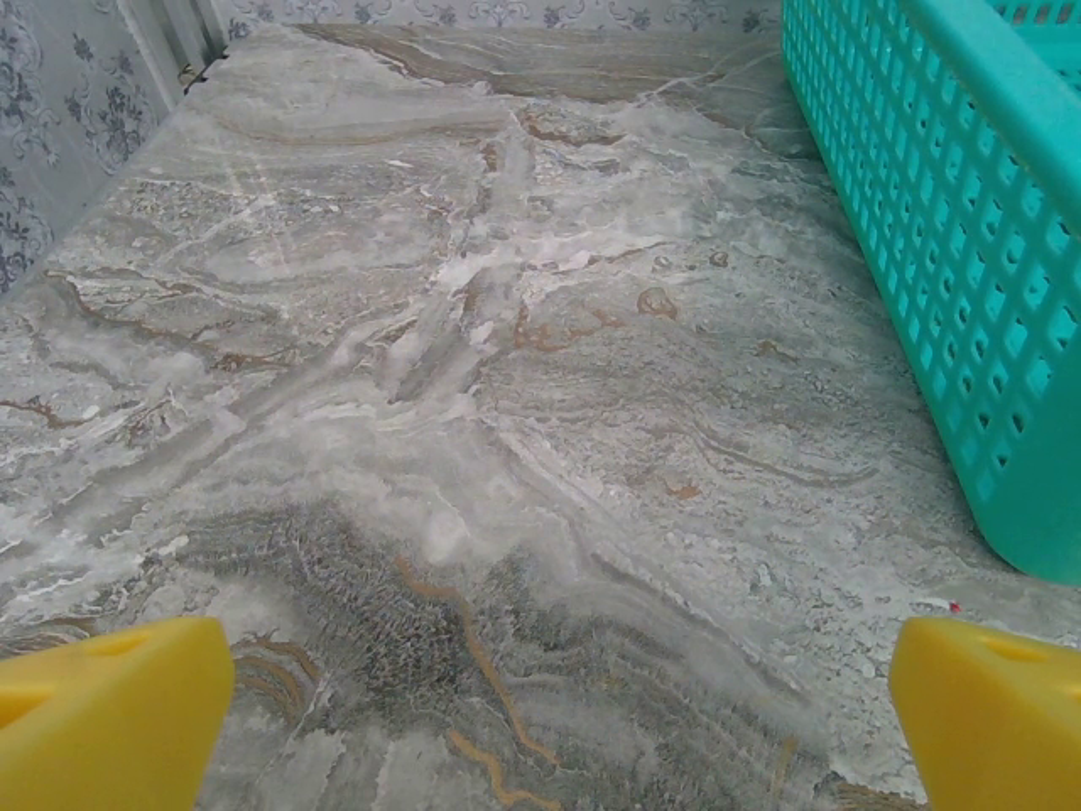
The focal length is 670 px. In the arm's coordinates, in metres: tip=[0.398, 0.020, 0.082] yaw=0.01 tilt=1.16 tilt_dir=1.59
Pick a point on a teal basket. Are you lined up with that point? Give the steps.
Teal basket: at (939, 105)
Where the gripper would land, going straight down: (563, 764)
Offset right in the image ≈ 0.092 m
Offset up in the image ≈ 0.123 m
Image right, in the arm's axes = (cos(yaw), sin(yaw)) = (cos(0.01), sin(0.01)) = (1.000, 0.010)
Image up, in the arm's axes = (-sin(yaw), cos(yaw)) = (-0.010, 1.000)
Move = offset right × image right + offset up × image up = 0.092 × (1.000, 0.010) + 0.123 × (-0.010, 1.000) = (0.091, 0.124) m
Target = tip + move = (0.398, 0.020) + (0.091, 0.124) = (0.489, 0.144) m
Length of the move = √(0.091² + 0.124²) = 0.154 m
Lined up (within 0.02 m)? 0.154 ≥ 0.02, so no
